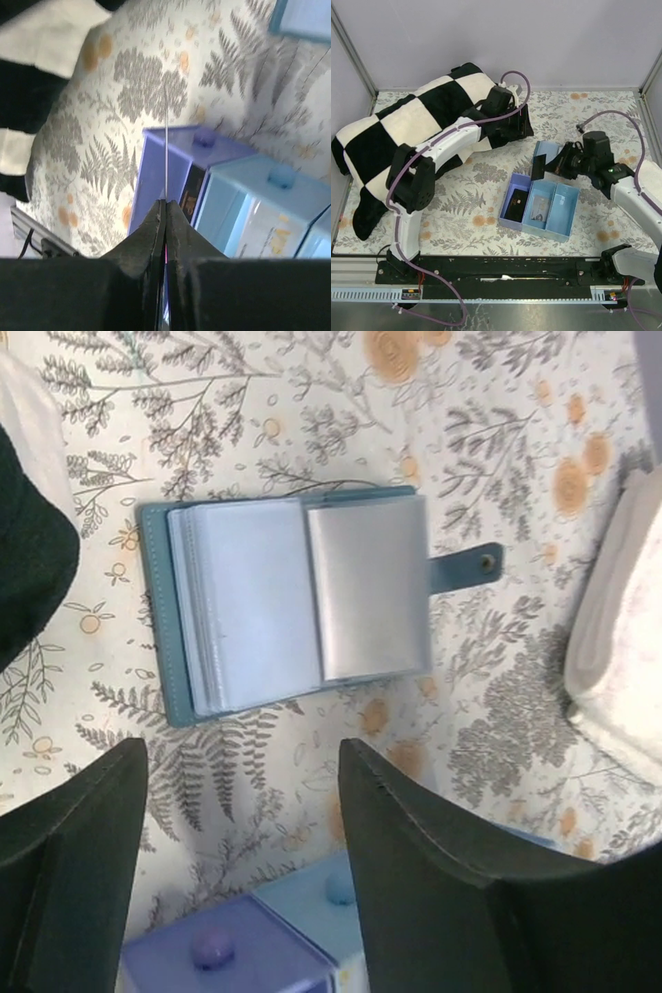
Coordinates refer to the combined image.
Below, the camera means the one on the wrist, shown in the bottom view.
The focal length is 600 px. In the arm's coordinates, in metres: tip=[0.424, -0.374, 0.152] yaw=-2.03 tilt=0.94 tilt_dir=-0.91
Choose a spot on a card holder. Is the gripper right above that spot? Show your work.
Card holder: at (292, 600)
Where the gripper would land: (93, 696)
Gap right in the image ≈ 0.093 m
Gap up in the image ≈ 0.045 m
Image right, in the arm's axes = (cos(yaw), sin(yaw)) = (cos(-2.03), sin(-2.03)) = (-0.443, -0.896)
Image up, in the arm's axes = (-sin(yaw), cos(yaw)) = (0.896, -0.443)
Move = gap right × image right + gap up × image up = 0.093 × (-0.443, -0.896) + 0.045 × (0.896, -0.443) = (-0.001, -0.103) m
Target = tip + move = (0.424, -0.374) + (-0.001, -0.103) = (0.423, -0.477) m
Length of the move = √((-0.001)² + (-0.103)²) = 0.103 m
Lined up (within 0.02 m)? 0.103 ≥ 0.02, so no
